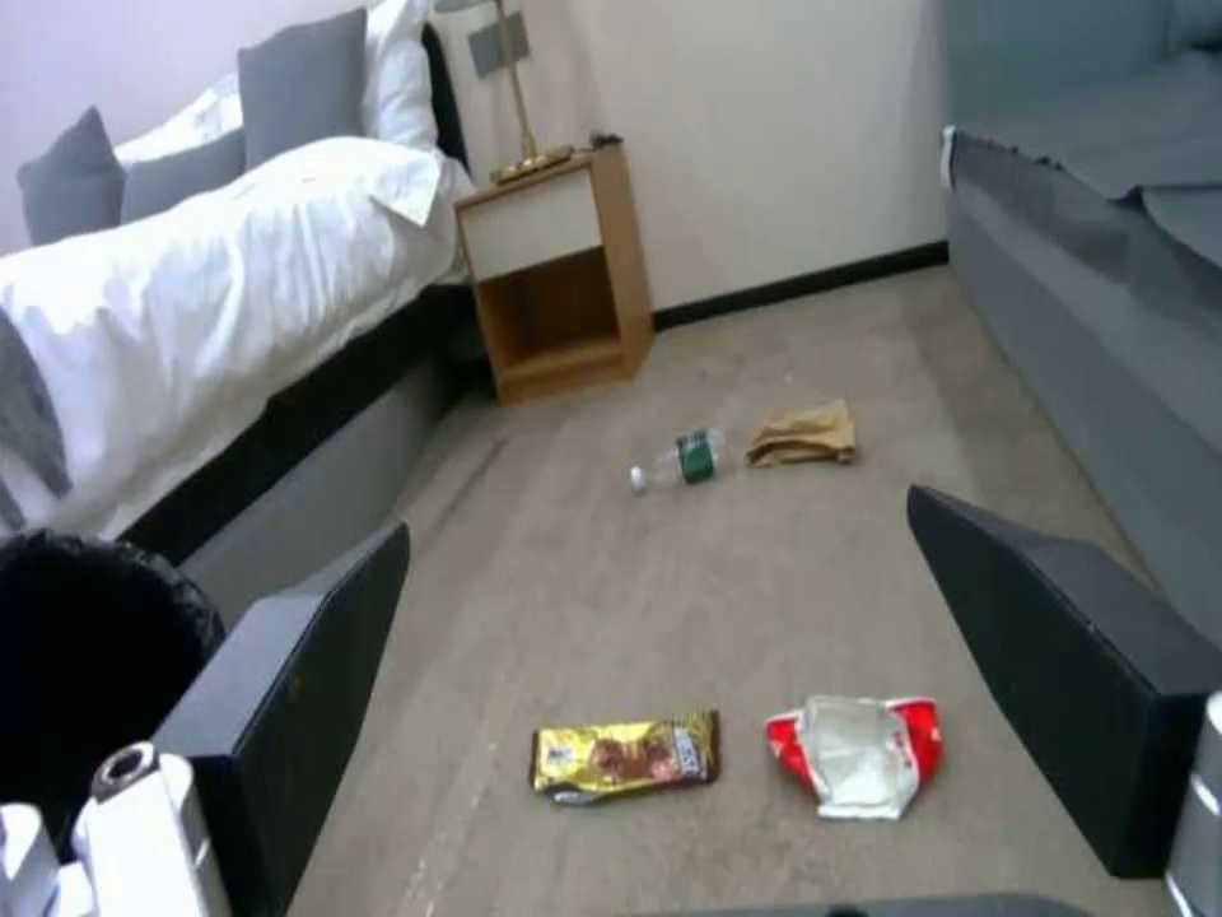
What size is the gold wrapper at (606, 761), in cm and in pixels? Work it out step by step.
Real size ≈ 20.5 cm
Edges: (530, 770), (718, 748)
Apparent size = √((718 - 530)² + (770 - 748)²) = 189 px
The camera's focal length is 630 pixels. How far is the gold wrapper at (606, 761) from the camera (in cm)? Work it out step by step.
Distance from the camera = focal length · real size / apparent size = 630 · 20.5 / 189 = 68.3 cm
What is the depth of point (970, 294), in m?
1.37
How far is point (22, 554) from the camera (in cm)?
47.2
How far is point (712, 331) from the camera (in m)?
1.77
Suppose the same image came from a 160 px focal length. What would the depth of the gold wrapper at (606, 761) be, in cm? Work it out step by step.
Distance from the camera = focal length · real size / apparent size = 160 · 20.5 / 189 = 17.4 cm
